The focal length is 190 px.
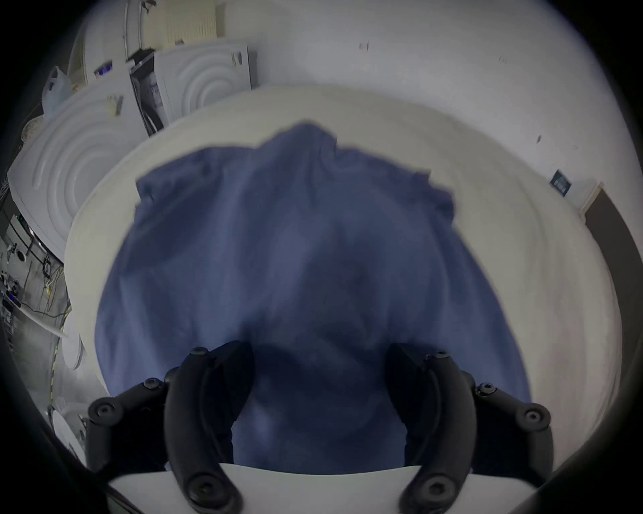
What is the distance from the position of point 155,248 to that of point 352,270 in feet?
0.650

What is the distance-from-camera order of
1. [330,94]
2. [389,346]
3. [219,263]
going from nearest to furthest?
[389,346] < [219,263] < [330,94]

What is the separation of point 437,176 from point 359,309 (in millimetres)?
204

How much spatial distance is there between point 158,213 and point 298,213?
167 mm

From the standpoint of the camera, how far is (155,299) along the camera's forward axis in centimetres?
13.0

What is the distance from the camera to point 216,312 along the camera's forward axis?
13.3 cm

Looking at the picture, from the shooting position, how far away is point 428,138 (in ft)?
0.941

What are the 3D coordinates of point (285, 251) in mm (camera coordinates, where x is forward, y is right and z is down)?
(152, -29, -6)

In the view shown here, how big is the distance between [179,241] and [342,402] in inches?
8.00

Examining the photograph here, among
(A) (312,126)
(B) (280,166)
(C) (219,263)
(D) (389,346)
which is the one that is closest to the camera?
(D) (389,346)

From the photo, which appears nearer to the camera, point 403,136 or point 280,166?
point 280,166

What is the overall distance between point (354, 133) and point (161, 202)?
29.1cm

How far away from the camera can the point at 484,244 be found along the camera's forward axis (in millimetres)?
148

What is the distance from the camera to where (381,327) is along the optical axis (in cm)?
13.2

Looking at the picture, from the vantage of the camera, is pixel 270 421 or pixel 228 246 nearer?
pixel 270 421

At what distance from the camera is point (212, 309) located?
0.134m

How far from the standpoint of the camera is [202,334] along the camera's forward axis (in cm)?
12.6

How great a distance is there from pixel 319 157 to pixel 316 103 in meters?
0.292

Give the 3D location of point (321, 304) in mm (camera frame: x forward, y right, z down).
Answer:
(133, 0, 33)

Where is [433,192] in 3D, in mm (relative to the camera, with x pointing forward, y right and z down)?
(196, 135, -79)

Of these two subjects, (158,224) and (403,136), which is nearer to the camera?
(158,224)

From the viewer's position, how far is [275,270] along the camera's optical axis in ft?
0.474

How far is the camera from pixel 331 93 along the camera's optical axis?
472 mm
